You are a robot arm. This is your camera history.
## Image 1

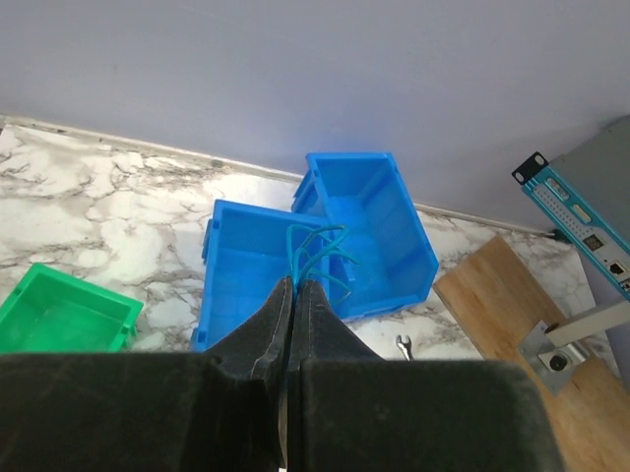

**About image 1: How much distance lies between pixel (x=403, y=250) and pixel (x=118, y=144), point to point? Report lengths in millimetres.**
From pixel (x=403, y=250) to pixel (x=118, y=144) it is 470 mm.

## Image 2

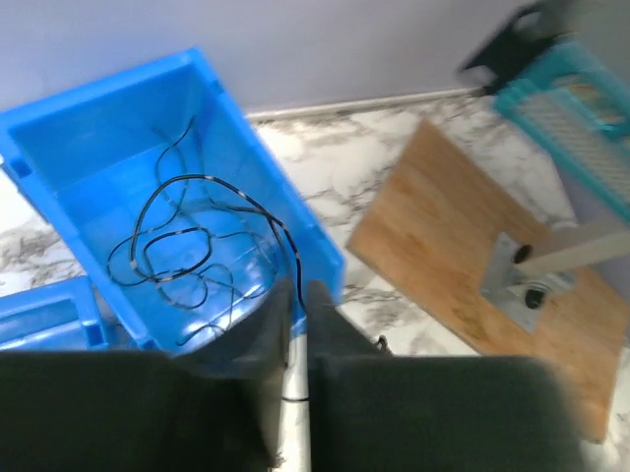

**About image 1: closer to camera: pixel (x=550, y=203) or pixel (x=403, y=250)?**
Comparing pixel (x=550, y=203) and pixel (x=403, y=250), the smaller distance from the camera belongs to pixel (x=550, y=203).

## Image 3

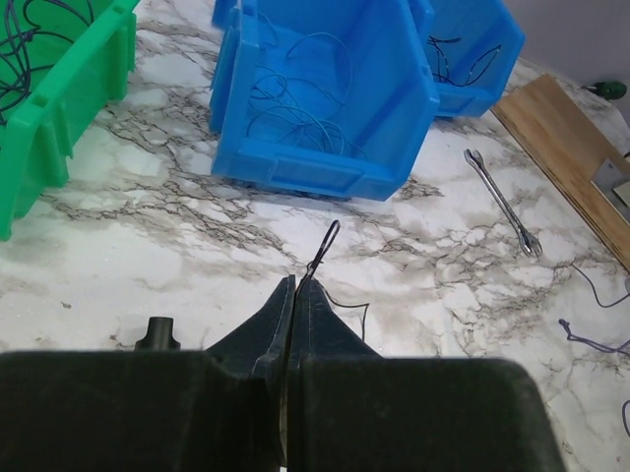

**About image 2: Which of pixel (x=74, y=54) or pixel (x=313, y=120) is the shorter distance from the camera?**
The nearer to the camera, of pixel (x=74, y=54) and pixel (x=313, y=120), is pixel (x=74, y=54).

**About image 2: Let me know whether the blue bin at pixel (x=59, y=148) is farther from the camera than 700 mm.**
No.

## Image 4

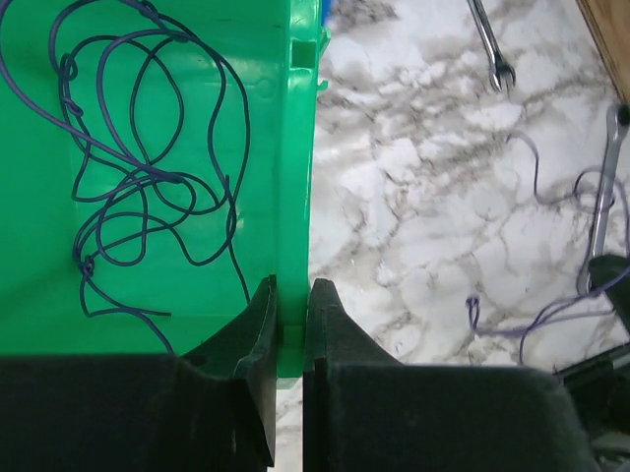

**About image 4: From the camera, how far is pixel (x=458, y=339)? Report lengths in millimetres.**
The z-distance from the camera to pixel (x=458, y=339) is 379 mm.

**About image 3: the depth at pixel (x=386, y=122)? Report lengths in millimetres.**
Judging by eye, pixel (x=386, y=122) is 328 mm from the camera.

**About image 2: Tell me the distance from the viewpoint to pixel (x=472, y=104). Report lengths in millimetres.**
The distance from the camera to pixel (x=472, y=104) is 569 mm.

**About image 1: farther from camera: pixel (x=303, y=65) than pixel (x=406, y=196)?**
No.

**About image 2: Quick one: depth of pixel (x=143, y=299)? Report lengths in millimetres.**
Relative to the camera, pixel (x=143, y=299) sits at a depth of 331 mm.

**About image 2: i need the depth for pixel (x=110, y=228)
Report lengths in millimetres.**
Pixel (x=110, y=228) sits 335 mm from the camera.

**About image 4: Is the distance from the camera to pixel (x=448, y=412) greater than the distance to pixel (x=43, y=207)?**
No.

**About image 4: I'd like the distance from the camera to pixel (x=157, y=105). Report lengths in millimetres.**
The camera is separated from pixel (x=157, y=105) by 241 mm.

